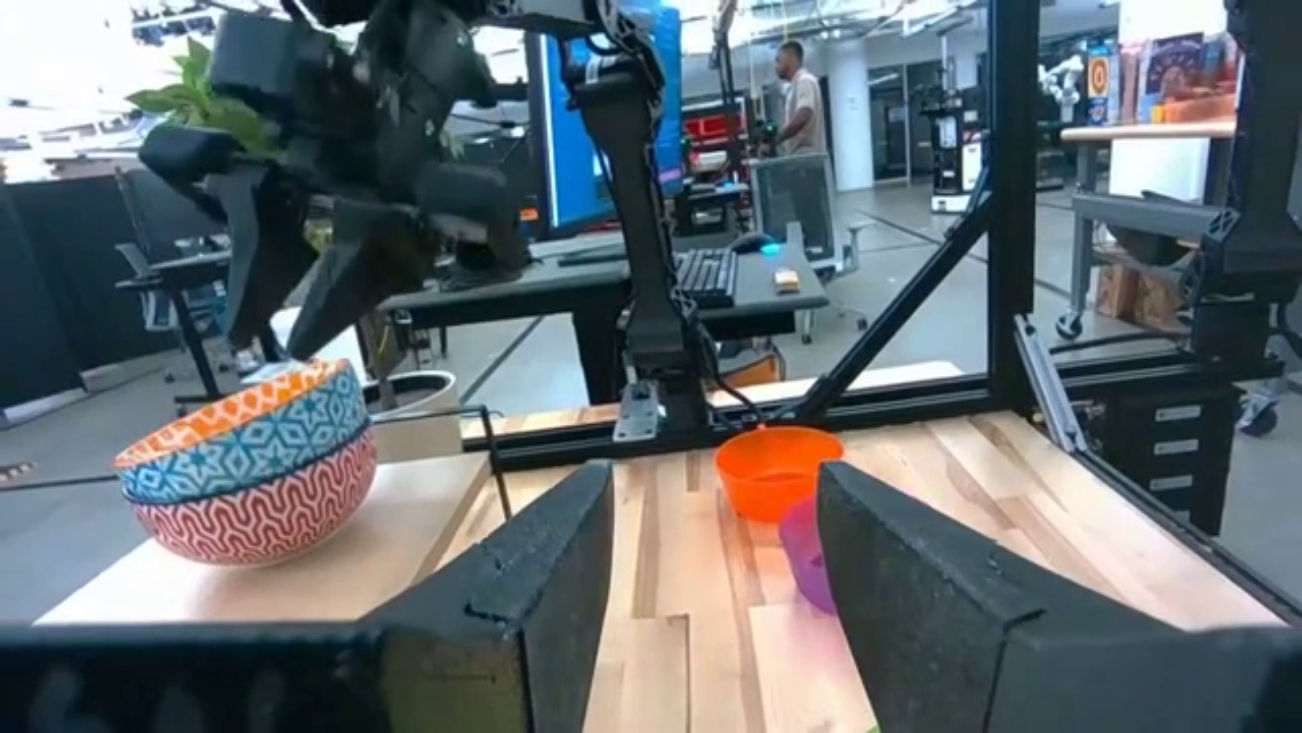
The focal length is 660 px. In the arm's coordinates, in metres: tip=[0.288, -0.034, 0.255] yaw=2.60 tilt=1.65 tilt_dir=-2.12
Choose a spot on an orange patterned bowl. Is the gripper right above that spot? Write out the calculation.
Orange patterned bowl: pixel (255, 438)
Spot straight below the gripper: below the picture
Offset right in the picture ≈ -0.205 m
Offset up in the picture ≈ 0.185 m
Picture right, in the arm's axes = (cos(yaw), sin(yaw)) = (cos(2.60), sin(2.60)) = (-0.857, 0.516)
Picture up, in the arm's axes = (-sin(yaw), cos(yaw)) = (-0.516, -0.857)
Move = offset right · picture right + offset up · picture up = -0.205 · (-0.857, 0.516) + 0.185 · (-0.516, -0.857) = (0.080, -0.264) m
Target = tip + move = (0.288, -0.034) + (0.080, -0.264) = (0.368, -0.298) m
Distance to move = √(0.080² + (-0.264)²) = 0.276 m
Lined up (within 0.02 m)? 0.276 ≥ 0.02, so no
